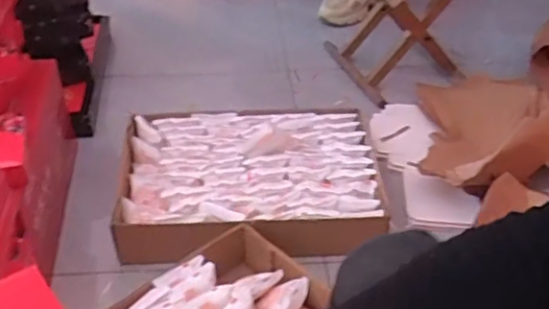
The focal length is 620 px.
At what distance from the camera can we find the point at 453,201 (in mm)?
1144

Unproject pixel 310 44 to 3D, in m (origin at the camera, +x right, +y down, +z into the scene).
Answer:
(0.092, -0.287, 1.646)

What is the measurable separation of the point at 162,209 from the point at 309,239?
0.262 meters

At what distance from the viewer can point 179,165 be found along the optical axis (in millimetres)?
1145

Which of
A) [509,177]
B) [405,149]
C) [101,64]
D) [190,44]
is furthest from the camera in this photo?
[190,44]

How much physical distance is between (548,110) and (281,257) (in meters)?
0.614

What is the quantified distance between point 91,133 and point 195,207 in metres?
0.398

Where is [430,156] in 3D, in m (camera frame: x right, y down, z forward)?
(0.300, 0.006, 1.212)

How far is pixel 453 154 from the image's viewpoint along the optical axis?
47.64 inches

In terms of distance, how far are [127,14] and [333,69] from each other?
0.710 m

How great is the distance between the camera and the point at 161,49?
6.000ft

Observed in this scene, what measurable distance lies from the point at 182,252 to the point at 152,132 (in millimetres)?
275

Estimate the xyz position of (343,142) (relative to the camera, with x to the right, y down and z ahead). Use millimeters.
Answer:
(131, -22, 1200)

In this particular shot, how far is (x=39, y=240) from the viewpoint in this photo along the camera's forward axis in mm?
974

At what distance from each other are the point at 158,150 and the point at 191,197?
0.503 feet

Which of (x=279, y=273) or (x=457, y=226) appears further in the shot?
(x=457, y=226)

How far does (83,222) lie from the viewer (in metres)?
1.286

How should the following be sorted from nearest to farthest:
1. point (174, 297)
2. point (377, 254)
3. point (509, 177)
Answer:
point (377, 254) < point (174, 297) < point (509, 177)

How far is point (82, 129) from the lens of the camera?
4.273 ft

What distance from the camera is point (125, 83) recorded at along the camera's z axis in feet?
4.785

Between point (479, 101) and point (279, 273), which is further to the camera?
point (479, 101)

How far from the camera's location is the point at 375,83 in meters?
1.483

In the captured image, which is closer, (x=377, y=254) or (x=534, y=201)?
(x=377, y=254)
